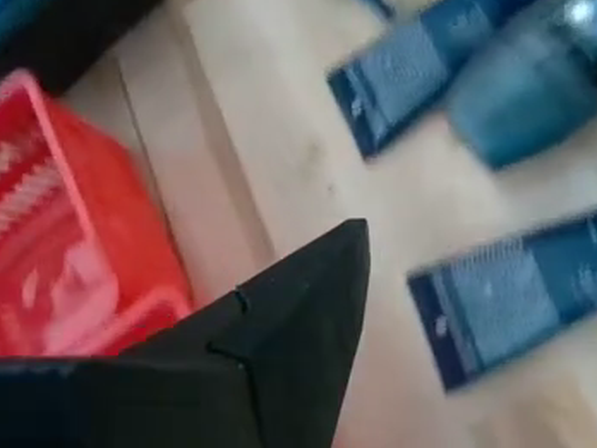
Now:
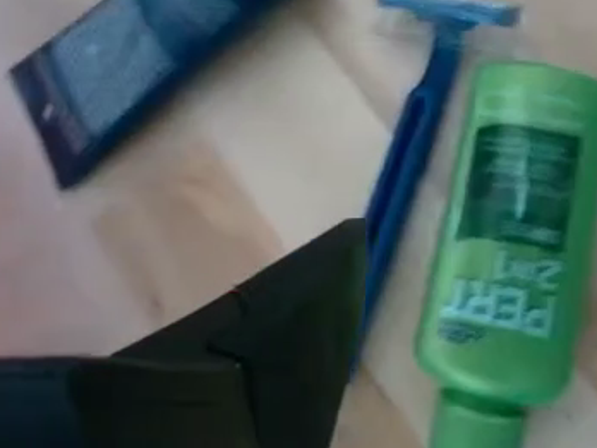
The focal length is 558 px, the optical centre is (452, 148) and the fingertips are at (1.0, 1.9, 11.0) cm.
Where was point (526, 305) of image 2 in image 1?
out of view
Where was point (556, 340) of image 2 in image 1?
out of view
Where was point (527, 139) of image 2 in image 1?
out of view
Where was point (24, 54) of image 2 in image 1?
[419, 261]
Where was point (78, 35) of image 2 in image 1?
[474, 273]
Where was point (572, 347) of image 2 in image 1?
out of view
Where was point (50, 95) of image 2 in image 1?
[444, 311]
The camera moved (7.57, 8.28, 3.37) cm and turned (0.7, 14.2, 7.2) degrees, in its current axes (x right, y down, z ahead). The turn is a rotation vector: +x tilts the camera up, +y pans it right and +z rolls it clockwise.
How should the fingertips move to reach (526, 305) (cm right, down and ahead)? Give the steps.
In image 1: out of view, so can't triangulate
Estimated depth ~ 12.7 cm
Right of the camera = (x - centre x) * depth / focal length = (526 - 452) * 12.7 / 558 = 1.7 cm
Down from the camera = (y - centre y) * depth / focal length = (305 - 148) * 12.7 / 558 = 3.6 cm
From the fingertips = (right, down, depth) - fingertips = (1.7, 3.6, 12.7) - (1.0, 1.9, 11.0) = (0.7, 1.7, 1.7) cm
If I closed now, would that point be between the fingertips? no
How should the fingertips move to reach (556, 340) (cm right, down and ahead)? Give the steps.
In image 1: out of view, so can't triangulate
Estimated depth ~ 12.6 cm
Right of the camera = (x - centre x) * depth / focal length = (556 - 452) * 12.6 / 558 = 2.3 cm
Down from the camera = (y - centre y) * depth / focal length = (340 - 148) * 12.6 / 558 = 4.3 cm
From the fingertips = (right, down, depth) - fingertips = (2.3, 4.3, 12.6) - (1.0, 1.9, 11.0) = (1.3, 2.4, 1.6) cm
If I closed now, would that point be between the fingertips? no
